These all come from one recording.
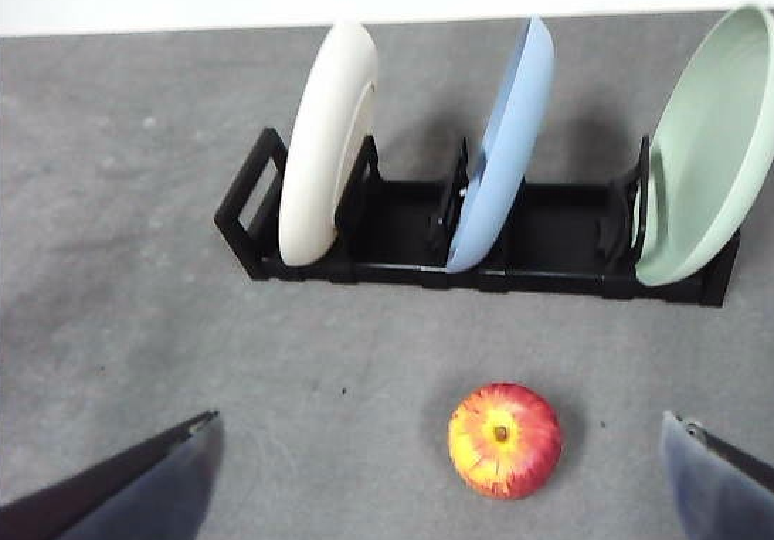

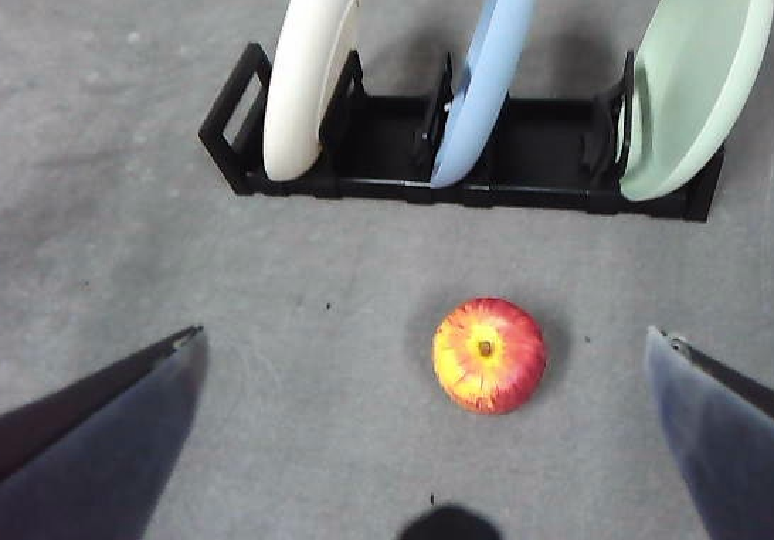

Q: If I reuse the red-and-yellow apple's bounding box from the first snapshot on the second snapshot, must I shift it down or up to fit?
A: up
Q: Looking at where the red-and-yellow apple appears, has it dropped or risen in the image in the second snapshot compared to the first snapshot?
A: risen
